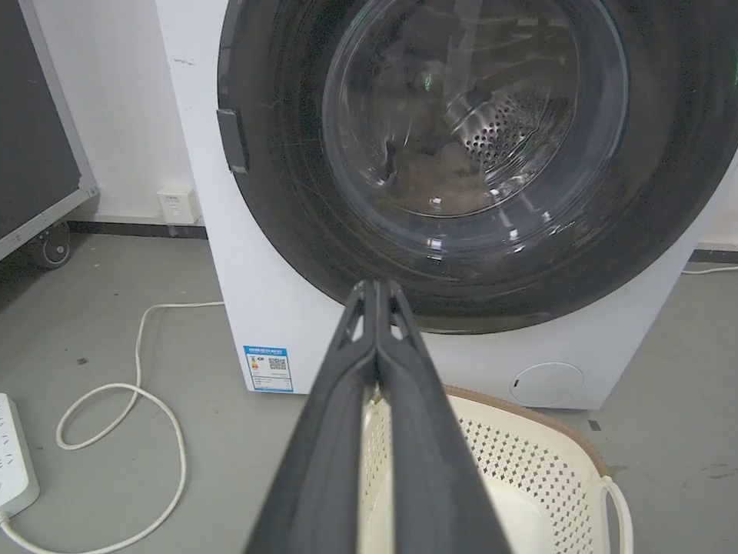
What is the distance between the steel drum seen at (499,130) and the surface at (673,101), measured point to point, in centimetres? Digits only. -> 16.5
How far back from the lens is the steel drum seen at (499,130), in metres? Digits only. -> 0.423
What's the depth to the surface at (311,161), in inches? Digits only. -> 16.2
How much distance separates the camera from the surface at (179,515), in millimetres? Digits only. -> 537
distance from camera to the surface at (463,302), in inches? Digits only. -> 18.2
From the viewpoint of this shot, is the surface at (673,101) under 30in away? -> Yes.
